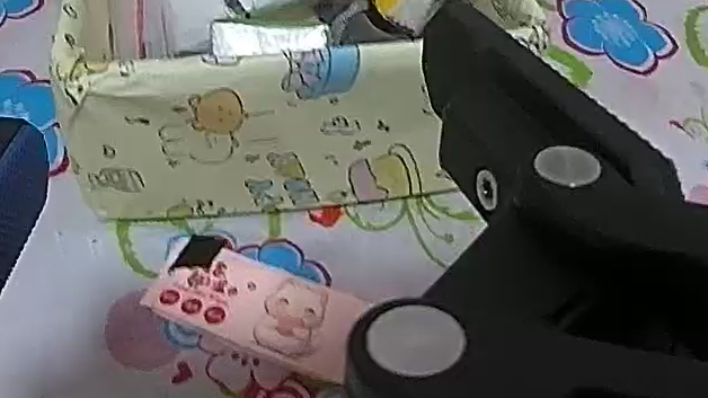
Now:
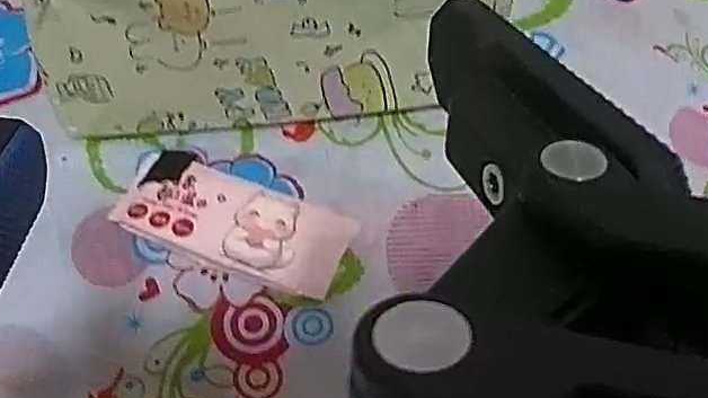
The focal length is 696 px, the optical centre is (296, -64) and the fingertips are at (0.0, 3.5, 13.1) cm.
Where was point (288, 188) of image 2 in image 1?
[316, 274]
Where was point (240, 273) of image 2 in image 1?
[270, 359]
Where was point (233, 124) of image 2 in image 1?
[262, 209]
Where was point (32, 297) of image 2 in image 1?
[66, 377]
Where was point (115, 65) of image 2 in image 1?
[148, 161]
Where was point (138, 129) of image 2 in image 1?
[167, 213]
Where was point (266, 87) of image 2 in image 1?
[295, 178]
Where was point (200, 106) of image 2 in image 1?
[229, 194]
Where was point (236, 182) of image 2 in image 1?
[265, 269]
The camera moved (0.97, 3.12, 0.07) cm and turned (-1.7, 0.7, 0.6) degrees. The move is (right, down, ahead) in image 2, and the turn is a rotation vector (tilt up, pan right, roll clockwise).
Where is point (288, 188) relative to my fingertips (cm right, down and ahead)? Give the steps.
Match in image 1: (316, 274)
Lens distortion: too large to triangulate
Depth ~ 27.7 cm
Right of the camera ~ -0.3 cm
Down from the camera ~ 10.5 cm
Offset = (right, down, depth) - fingertips = (-0.3, 10.5, 27.7) - (0.0, 3.5, 13.1) = (-0.3, 7.0, 14.6) cm
Between the fingers? no
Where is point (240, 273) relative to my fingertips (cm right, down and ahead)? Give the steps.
Match in image 1: (270, 359)
Lens distortion: too large to triangulate
Depth ~ 23.8 cm
Right of the camera ~ -2.1 cm
Down from the camera ~ 12.6 cm
Offset = (right, down, depth) - fingertips = (-2.1, 12.6, 23.8) - (0.0, 3.5, 13.1) = (-2.1, 9.1, 10.7) cm
Between the fingers? no
